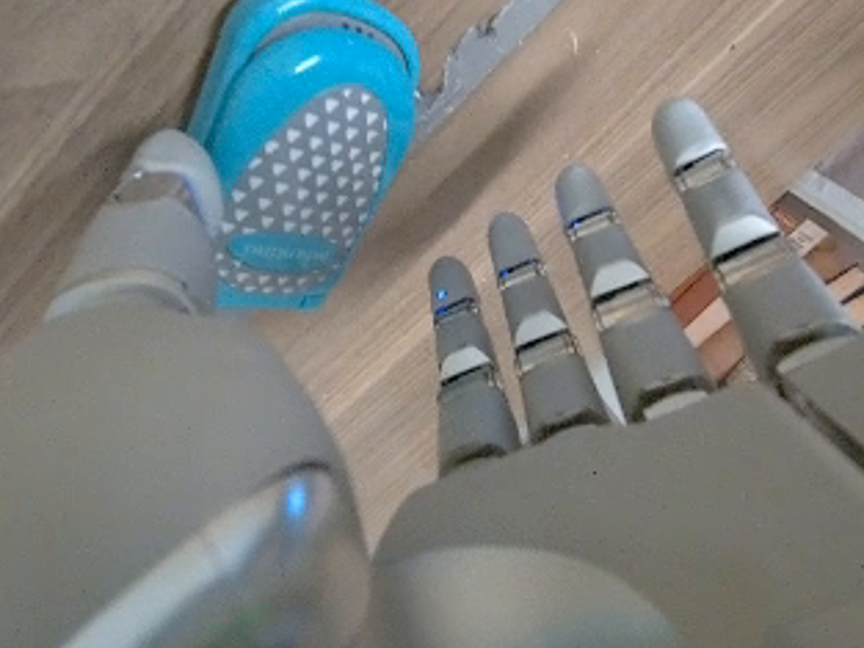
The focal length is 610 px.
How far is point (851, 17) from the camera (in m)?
0.294
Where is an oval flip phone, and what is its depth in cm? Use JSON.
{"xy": [293, 147], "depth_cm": 14.3}
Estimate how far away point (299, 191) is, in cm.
15.1
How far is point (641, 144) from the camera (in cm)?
27.5
